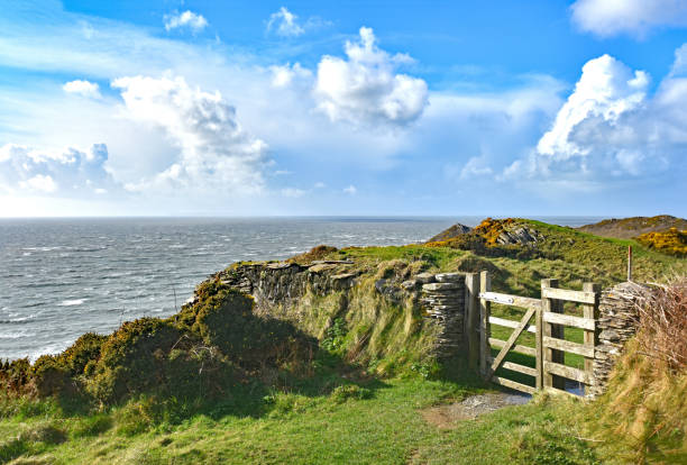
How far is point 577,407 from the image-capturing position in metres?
8.16

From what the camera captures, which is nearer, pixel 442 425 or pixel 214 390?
pixel 442 425

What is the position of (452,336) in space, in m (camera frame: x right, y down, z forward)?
(3.21, 3.05, 12.09)

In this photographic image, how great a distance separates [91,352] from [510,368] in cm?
1201

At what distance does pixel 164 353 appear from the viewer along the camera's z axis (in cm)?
1177

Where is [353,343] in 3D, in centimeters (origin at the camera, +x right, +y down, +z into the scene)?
(31, 363, 1351)

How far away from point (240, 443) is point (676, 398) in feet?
25.5

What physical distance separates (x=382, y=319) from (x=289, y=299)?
5721 mm

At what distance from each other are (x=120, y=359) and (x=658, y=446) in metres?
11.9

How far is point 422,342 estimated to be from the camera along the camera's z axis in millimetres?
12367

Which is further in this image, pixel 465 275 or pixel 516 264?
pixel 516 264

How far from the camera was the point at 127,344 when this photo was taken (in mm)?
11461

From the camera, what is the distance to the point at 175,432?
30.6 ft

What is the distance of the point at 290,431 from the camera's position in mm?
8891

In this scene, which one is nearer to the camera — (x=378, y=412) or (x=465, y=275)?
(x=378, y=412)

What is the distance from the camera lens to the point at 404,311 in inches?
522

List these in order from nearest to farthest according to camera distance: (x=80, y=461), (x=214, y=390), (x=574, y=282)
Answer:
(x=80, y=461)
(x=214, y=390)
(x=574, y=282)

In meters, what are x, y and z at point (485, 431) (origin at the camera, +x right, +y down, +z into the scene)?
(2.85, 4.00, 8.27)

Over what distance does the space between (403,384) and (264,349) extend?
4442mm

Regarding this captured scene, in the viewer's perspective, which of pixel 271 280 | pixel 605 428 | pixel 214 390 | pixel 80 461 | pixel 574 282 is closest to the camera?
pixel 605 428

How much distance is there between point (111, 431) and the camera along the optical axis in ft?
32.1

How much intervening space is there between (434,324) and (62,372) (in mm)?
10739

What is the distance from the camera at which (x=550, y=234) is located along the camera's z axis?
127 ft
